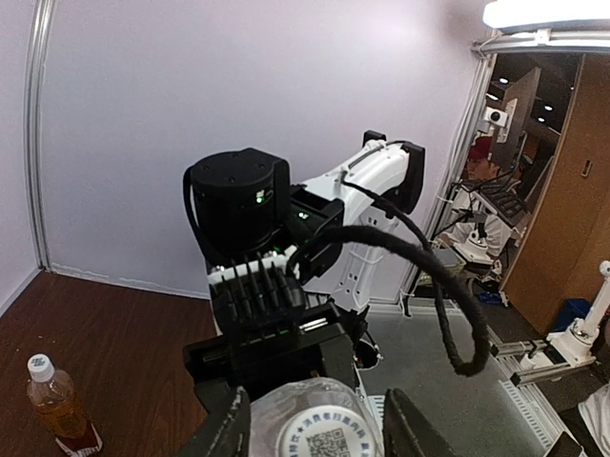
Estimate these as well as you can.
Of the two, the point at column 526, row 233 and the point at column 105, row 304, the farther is the point at column 526, row 233.
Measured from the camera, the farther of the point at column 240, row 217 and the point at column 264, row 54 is the point at column 264, row 54.
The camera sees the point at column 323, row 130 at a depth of 0.658 m.
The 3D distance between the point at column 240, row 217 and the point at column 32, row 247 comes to 0.800 m.
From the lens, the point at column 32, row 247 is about 0.613 m away.
